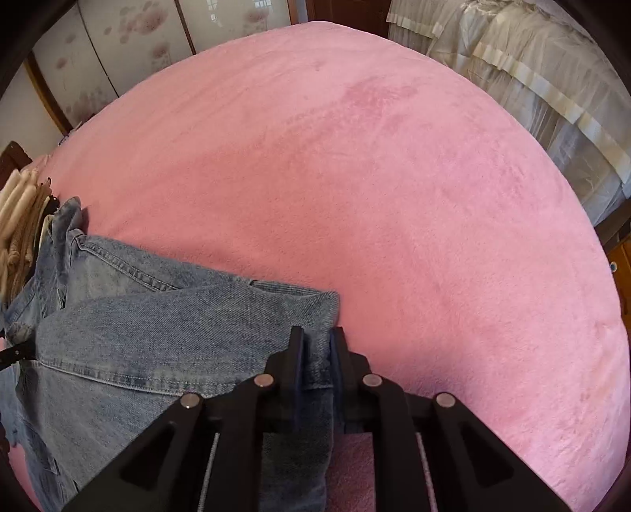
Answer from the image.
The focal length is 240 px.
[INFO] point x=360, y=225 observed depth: 140 mm
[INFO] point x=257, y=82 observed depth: 269 mm
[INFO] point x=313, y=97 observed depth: 220 mm
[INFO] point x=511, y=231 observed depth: 127 mm
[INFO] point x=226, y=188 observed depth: 169 mm
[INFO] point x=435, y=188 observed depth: 146 mm
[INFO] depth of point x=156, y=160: 213 mm
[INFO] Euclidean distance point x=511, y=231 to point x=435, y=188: 64 mm
